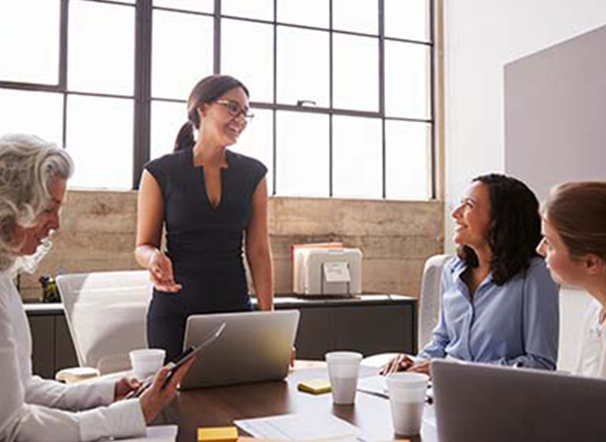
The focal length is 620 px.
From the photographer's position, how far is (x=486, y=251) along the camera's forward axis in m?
1.85

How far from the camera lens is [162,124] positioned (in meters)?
3.86

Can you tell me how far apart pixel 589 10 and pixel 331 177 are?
185cm

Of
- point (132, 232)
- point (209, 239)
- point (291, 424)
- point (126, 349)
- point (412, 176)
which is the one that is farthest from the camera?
point (412, 176)

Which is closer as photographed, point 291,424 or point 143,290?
point 291,424

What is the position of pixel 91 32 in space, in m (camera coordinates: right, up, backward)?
(-1.28, 1.14, -3.74)

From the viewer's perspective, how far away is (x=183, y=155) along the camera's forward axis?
204cm

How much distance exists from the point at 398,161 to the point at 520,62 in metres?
1.15

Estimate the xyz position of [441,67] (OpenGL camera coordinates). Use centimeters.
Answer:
(102, 113, -455)

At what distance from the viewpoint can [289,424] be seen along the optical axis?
4.18 feet

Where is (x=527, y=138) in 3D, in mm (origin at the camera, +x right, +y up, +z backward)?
(1310, 480, -3611)

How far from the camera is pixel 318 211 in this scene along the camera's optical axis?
4074mm

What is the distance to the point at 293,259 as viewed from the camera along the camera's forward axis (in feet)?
12.8

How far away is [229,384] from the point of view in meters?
1.64

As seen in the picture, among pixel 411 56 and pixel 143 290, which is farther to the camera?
pixel 411 56

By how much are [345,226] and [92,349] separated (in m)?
2.20

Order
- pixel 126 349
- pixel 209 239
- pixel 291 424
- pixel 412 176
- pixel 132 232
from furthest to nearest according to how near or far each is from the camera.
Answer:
pixel 412 176 → pixel 132 232 → pixel 126 349 → pixel 209 239 → pixel 291 424

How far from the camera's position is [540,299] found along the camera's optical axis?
1696 millimetres

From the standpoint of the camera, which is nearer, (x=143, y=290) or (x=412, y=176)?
(x=143, y=290)

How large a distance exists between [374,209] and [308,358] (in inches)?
49.2

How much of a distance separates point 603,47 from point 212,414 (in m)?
2.74

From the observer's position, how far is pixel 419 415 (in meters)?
1.23

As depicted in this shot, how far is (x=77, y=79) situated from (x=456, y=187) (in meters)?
2.59
